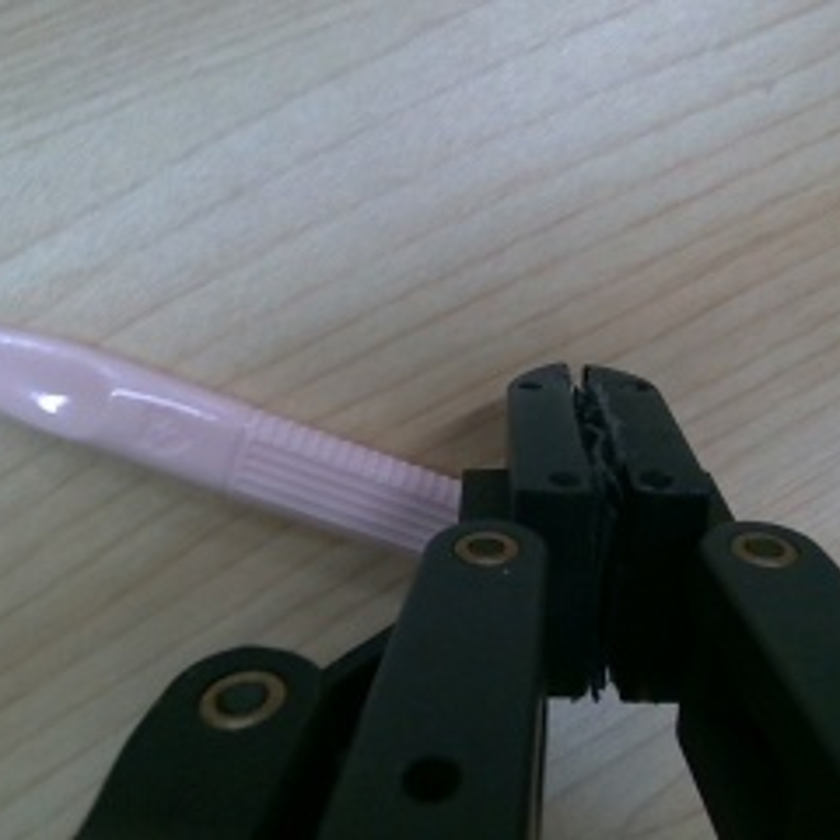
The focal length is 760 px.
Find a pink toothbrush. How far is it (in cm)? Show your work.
Position in the image: (75, 393)
Endpoints: (89, 442), (117, 360)
Apparent size = √((117 - 89)² + (442 - 360)²) = 87 px
Real size ≈ 1.2 cm
Depth = focal length · real size / apparent size = 760 · 1.2 / 87 = 10.5 cm
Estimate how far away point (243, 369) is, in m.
0.105
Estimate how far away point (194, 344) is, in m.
0.104
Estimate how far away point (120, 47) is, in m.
0.098
